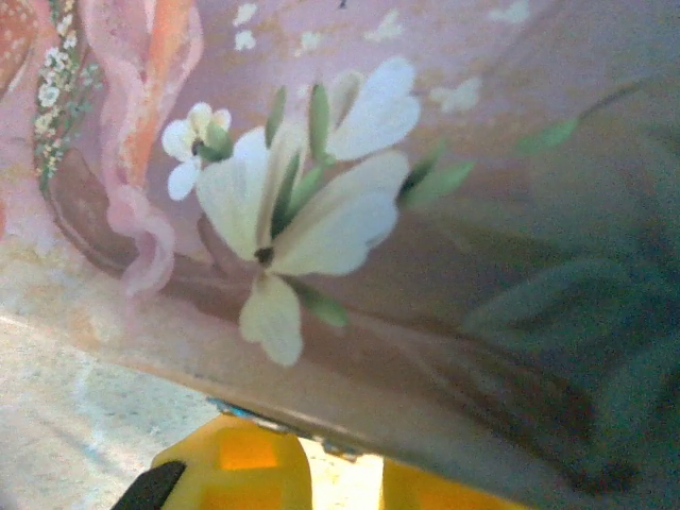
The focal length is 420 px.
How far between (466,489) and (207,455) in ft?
0.129

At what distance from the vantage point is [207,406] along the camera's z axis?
0.725ft

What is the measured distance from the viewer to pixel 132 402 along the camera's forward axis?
25.2cm

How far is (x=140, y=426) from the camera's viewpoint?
24.9 centimetres

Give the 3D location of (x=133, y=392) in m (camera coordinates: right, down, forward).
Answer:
(-0.126, 0.081, 0.250)

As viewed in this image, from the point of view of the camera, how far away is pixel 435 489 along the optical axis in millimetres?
60

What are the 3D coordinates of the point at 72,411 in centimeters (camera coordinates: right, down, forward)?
(-18.5, 10.5, 28.4)

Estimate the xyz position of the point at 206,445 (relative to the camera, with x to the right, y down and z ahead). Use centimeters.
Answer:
(-2.2, 3.0, 6.7)

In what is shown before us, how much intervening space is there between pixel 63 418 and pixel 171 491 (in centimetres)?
30.2

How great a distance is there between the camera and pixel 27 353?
30.8cm

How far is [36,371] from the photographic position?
0.303 meters

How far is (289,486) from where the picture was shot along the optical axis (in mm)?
60

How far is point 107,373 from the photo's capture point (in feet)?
0.857

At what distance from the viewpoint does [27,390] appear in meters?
0.311
